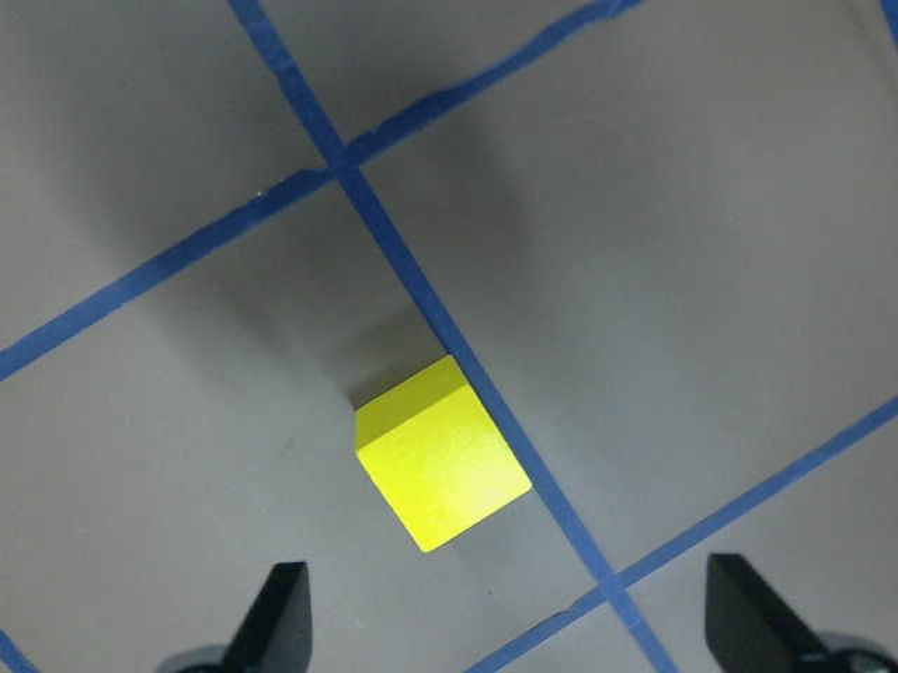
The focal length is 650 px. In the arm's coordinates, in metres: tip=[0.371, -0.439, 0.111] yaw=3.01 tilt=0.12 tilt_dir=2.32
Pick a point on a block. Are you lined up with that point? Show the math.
Block: at (431, 449)
Spot straight below the gripper: (466, 452)
Gap right in the picture ≈ -0.013 m
Gap up in the picture ≈ 0.003 m
Picture right, in the arm's axes = (cos(yaw), sin(yaw)) = (cos(3.01), sin(3.01)) = (-0.991, 0.131)
Picture up, in the arm's axes = (-sin(yaw), cos(yaw)) = (-0.131, -0.991)
Move = gap right × picture right + gap up × picture up = -0.013 × (-0.991, 0.131) + 0.003 × (-0.131, -0.991) = (0.012, -0.005) m
Target = tip + move = (0.371, -0.439) + (0.012, -0.005) = (0.383, -0.444) m
Distance to move = √(0.012² + (-0.005)²) = 0.013 m
Lined up (within 0.02 m)? 0.013 < 0.02, so yes
